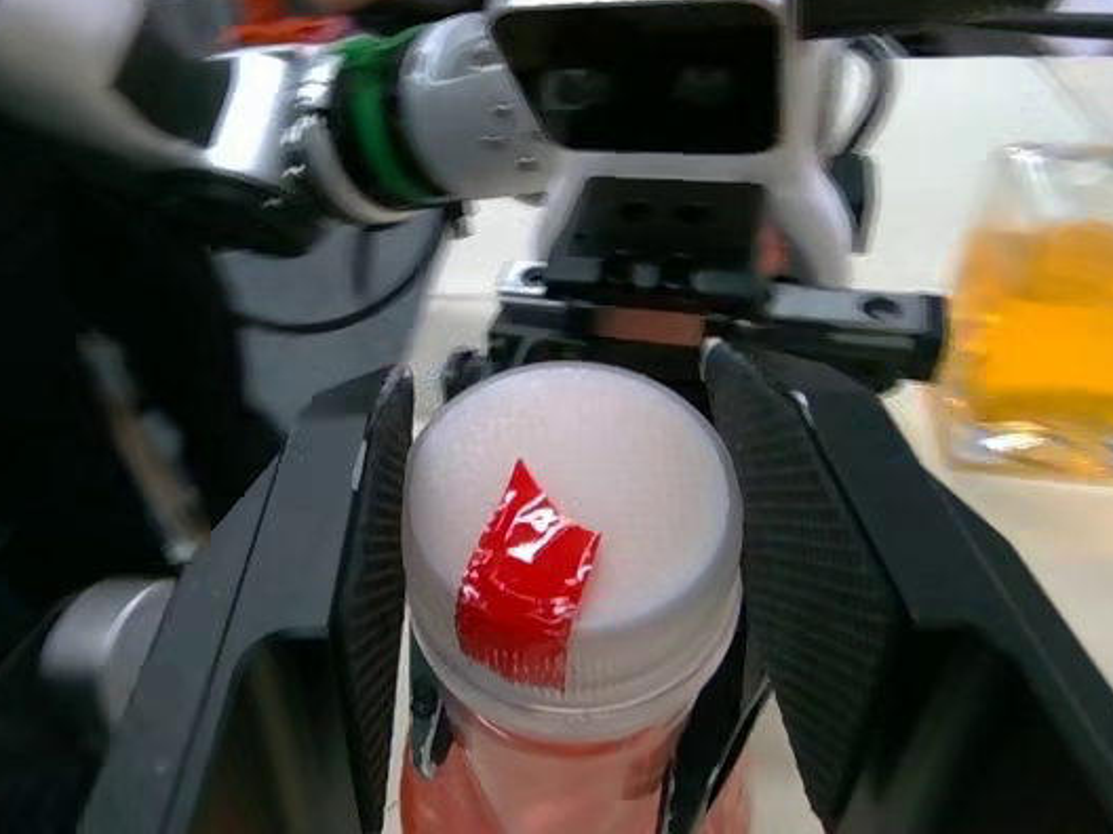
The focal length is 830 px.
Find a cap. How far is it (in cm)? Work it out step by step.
Position in the image: (565, 540)
Endpoints: (572, 363), (572, 738)
Span in the image = 738 - 363 = 375 px
Physical span ~ 4.2 cm
Depth = focal length * physical span / span in the image = 830 * 4.2 / 375 = 9.3 cm
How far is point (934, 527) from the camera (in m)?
0.06
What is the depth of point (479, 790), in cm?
10.0
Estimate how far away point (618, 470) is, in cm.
9.1
